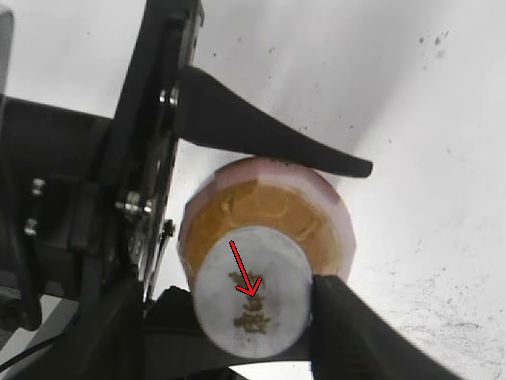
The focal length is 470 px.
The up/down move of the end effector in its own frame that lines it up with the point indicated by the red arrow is 1cm up.
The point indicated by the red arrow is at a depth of 11cm.
